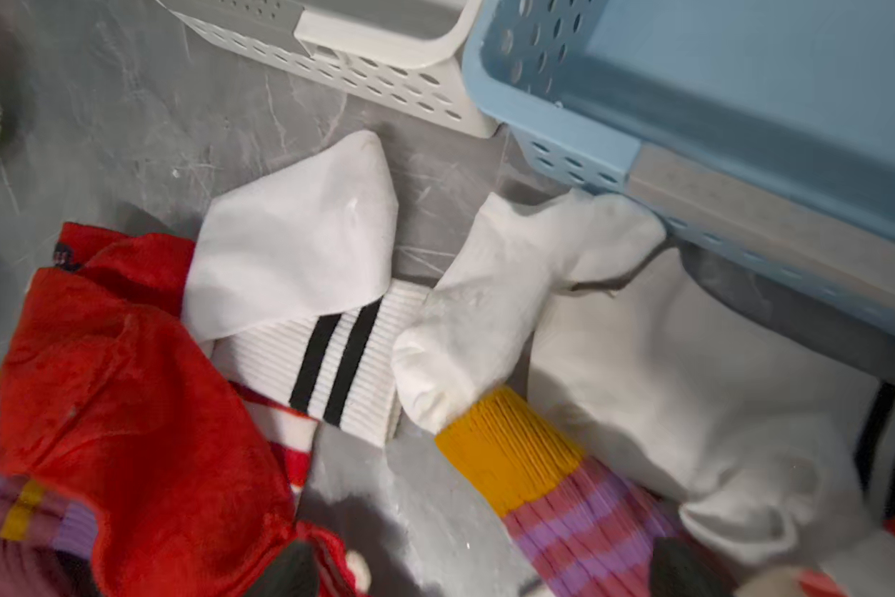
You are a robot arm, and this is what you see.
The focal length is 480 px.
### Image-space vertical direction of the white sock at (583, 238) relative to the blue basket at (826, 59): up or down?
down

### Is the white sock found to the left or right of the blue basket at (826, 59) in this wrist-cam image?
left

